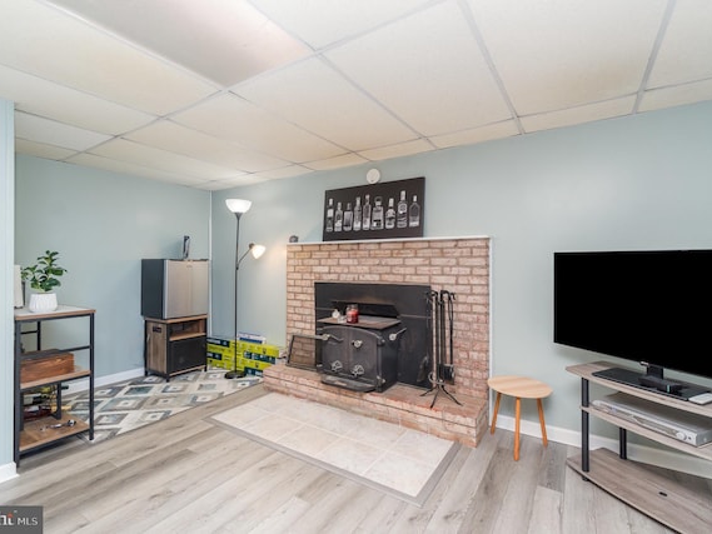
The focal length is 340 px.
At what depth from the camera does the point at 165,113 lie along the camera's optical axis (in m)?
2.42

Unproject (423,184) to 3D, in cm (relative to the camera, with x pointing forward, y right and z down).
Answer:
(325, 64, -78)

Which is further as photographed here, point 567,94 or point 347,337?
point 347,337

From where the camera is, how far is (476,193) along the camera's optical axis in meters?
3.02

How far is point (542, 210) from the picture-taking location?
2.74 meters

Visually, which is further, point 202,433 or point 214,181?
point 214,181

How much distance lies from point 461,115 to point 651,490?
8.52ft

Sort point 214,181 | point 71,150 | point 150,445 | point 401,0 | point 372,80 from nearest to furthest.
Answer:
point 401,0
point 372,80
point 150,445
point 71,150
point 214,181

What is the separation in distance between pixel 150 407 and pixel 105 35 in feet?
10.0

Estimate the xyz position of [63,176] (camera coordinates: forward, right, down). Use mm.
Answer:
(3587, -3047, -937)

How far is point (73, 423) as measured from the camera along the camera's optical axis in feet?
8.71

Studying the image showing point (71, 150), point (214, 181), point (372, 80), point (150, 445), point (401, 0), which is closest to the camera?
point (401, 0)

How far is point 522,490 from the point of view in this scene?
2093 mm

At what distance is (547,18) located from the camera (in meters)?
1.45

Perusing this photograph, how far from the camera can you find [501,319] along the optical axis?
2902 millimetres

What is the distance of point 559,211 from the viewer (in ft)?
8.76

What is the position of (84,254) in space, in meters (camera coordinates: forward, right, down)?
(3.76, -2.97, -0.14)

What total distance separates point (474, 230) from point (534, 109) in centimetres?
104

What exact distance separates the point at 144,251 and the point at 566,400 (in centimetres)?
473

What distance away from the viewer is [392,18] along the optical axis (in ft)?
4.77

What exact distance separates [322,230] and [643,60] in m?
2.94

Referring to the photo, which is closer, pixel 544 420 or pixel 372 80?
pixel 372 80

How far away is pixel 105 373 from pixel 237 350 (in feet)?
4.66
